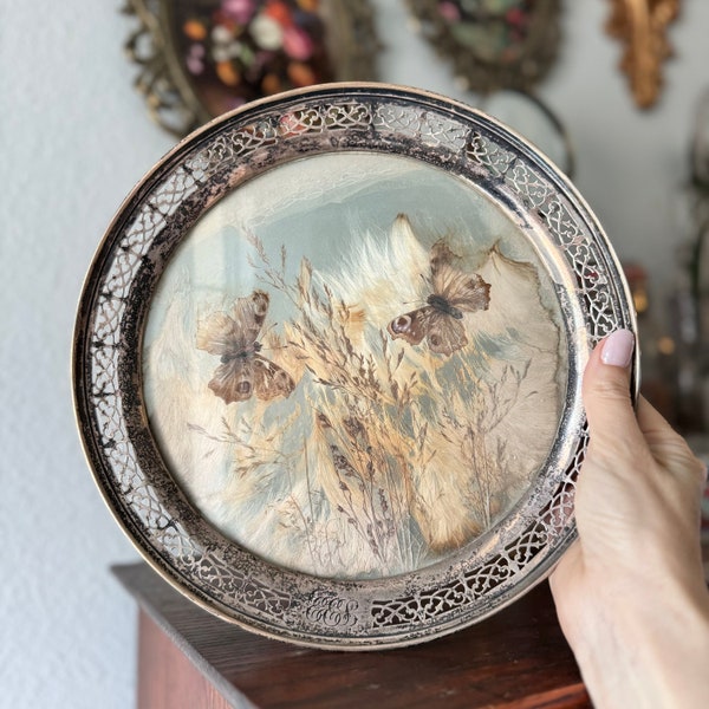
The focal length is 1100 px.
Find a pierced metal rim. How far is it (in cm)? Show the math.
Pixel: (83, 358)
Edge pixels: (281, 98), (300, 642)
Apparent size = √((300 − 281)² + (642 − 98)²) = 544 px
Real size ≈ 25.0 cm
Depth = focal length × real size / apparent size = 1100 × 25.0 / 544 = 50.6 cm
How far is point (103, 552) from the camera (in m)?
0.681
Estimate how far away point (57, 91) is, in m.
0.665
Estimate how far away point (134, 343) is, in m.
0.518
